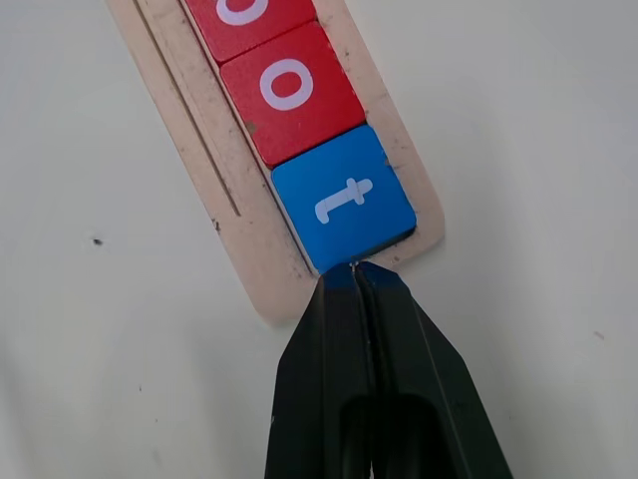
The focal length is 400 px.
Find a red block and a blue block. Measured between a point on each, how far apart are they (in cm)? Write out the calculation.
Red block: pixel (293, 95), depth ≈ 11.1 cm
Blue block: pixel (342, 195), depth ≈ 10.8 cm
Offset across the image ≈ 3.2 cm
Depth offset = 11.1 - 10.8 = 0.3 cm
Straight-line distance = √(offset across the image² + depth offset²) = √(3.2² + 0.3²) = 3.2 cm
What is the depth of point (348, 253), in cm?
10.8
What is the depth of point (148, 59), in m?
0.120
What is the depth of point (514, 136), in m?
0.127
